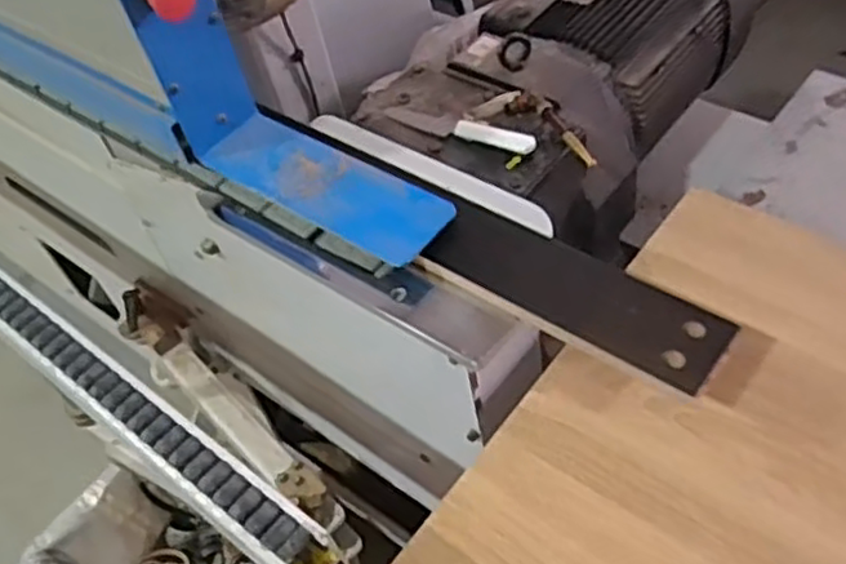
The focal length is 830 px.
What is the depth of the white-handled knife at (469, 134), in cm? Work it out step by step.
Edges: (383, 111), (536, 147)
Real size across the view ≈ 16.4 cm
Size in pixels = √((536 − 383)² + (147 − 111)²) = 157 px
Distance from the camera = focal length × real size ÷ size in pixels = 830 × 16.4 ÷ 157 = 86.7 cm
